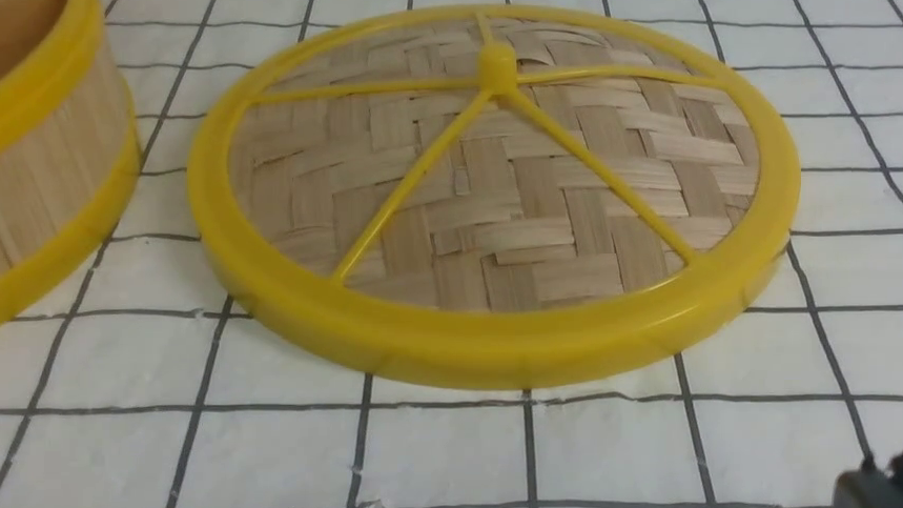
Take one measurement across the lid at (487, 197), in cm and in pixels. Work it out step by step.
True size ≈ 20.8 cm
Edges: (188, 197), (798, 197)
Size in the image = 798 - 188 = 610 px
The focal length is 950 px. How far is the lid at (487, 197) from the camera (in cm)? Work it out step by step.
Depth = focal length × true size / size in the image = 950 × 20.8 / 610 = 32.4 cm
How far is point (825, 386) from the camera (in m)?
0.290
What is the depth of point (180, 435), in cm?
27.5
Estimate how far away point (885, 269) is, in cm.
32.9
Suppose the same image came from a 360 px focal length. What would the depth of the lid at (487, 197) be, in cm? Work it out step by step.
Depth = focal length × true size / size in the image = 360 × 20.8 / 610 = 12.3 cm
